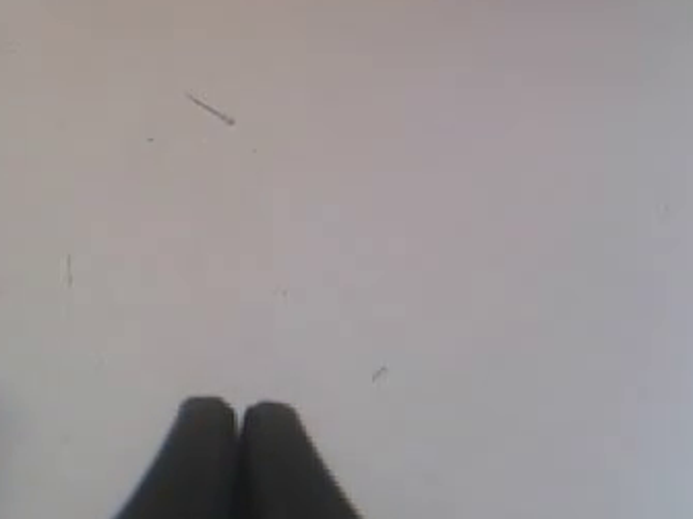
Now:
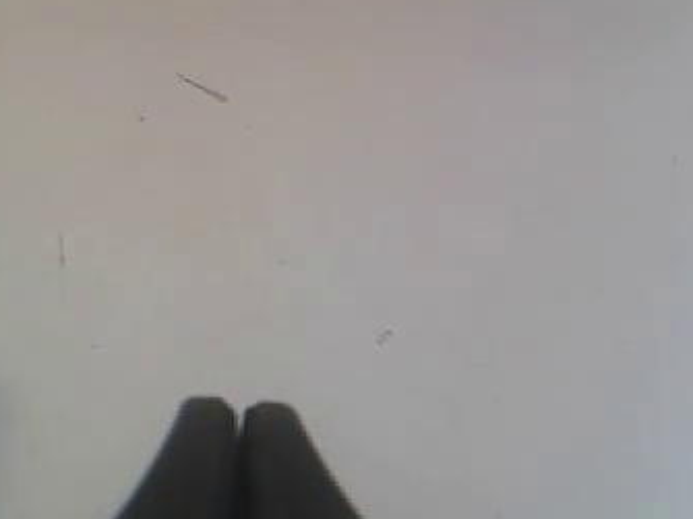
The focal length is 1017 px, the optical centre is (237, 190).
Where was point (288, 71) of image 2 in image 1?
[295, 95]
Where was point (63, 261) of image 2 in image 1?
[70, 280]
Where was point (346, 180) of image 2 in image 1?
[348, 212]
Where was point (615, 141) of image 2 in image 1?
[610, 185]
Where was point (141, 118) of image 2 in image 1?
[150, 137]
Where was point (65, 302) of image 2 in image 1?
[72, 322]
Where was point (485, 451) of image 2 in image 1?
[471, 493]
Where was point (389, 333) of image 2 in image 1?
[384, 370]
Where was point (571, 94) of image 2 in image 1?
[571, 134]
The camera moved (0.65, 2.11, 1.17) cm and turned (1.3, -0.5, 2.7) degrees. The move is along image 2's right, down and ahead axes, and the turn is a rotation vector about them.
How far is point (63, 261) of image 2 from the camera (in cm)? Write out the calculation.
Same point in image 1: (70, 280)
Lens distortion: small
Without the rotation = (70, 280) rotated by (-1.3, 0.5, -2.7) degrees = (84, 311)
Disparity in y = 311 − 261 = 50 px
Pixels from centre = 311 − 190 = 121 px
Depth = (focal length × move down − pixels from centre × move ahead) ÷ disparity = (1017 × 2.11 − 121 × 1.17) ÷ 50 = (2145.87 − 141.57) ÷ 50 = 2004.3 ÷ 50 = 40.1 cm
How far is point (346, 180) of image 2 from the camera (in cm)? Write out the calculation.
Same point in image 1: (348, 212)
Lens distortion: small
Without the rotation = (348, 212) rotated by (-1.3, 0.5, -2.7) degrees = (359, 230)
Disparity in y = 230 − 180 = 50 px
Pixels from centre = 230 − 190 = 40 px
Depth = (focal length × move down − pixels from centre × move ahead) ÷ disparity = (1017 × 2.11 − 40 × 1.17) ÷ 50 = (2145.87 − 46.8) ÷ 50 = 2099.07 ÷ 50 = 42.0 cm
